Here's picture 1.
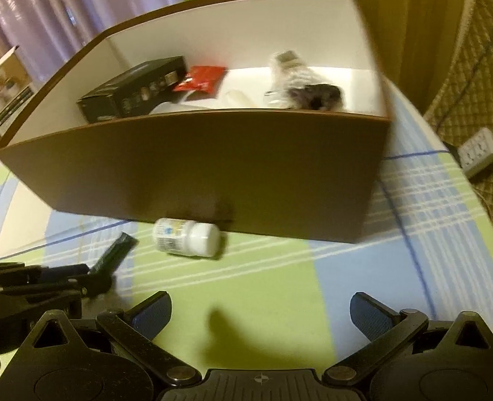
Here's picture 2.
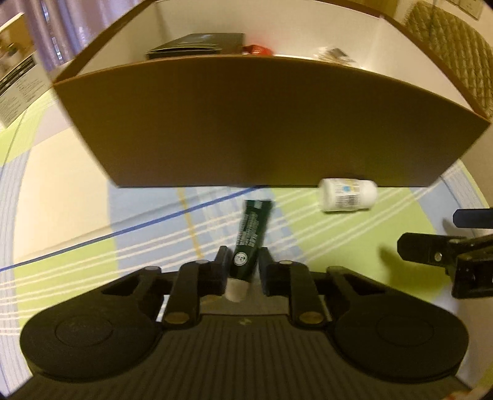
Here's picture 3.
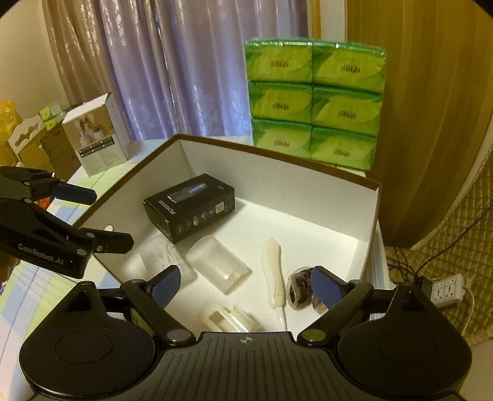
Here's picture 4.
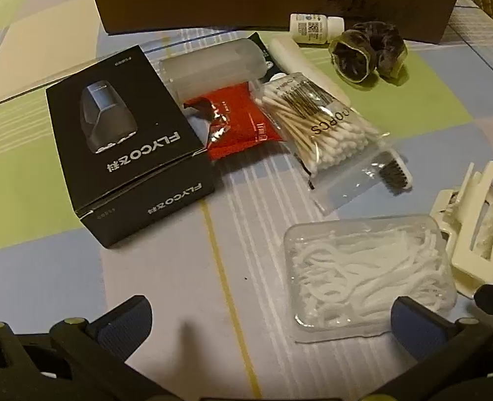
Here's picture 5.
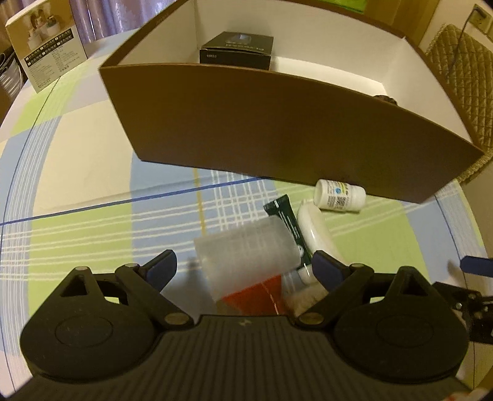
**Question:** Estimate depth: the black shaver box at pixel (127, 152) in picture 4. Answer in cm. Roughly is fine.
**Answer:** 20 cm

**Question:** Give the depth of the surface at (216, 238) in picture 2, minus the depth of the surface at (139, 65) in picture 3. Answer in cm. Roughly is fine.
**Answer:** -91 cm

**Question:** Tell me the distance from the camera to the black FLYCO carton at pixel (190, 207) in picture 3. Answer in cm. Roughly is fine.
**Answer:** 33 cm

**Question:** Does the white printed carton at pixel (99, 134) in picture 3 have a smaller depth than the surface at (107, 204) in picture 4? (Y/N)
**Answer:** N

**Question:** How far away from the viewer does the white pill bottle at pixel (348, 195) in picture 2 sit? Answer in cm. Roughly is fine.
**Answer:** 17 cm

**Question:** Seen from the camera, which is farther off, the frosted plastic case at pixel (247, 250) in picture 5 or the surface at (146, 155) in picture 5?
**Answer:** the surface at (146, 155) in picture 5

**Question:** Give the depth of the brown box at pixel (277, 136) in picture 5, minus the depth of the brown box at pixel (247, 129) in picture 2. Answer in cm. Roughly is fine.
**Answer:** 3 cm

